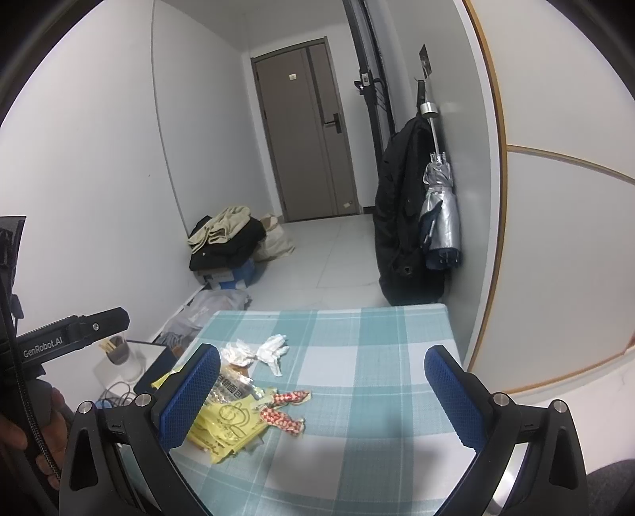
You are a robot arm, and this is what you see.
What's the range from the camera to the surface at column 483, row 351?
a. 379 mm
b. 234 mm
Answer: a.
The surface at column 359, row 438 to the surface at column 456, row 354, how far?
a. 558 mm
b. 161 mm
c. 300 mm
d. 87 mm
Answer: b.
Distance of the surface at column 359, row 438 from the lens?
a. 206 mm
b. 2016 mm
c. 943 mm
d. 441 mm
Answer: a.
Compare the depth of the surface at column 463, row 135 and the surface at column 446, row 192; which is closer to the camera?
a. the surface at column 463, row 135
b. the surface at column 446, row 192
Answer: a.
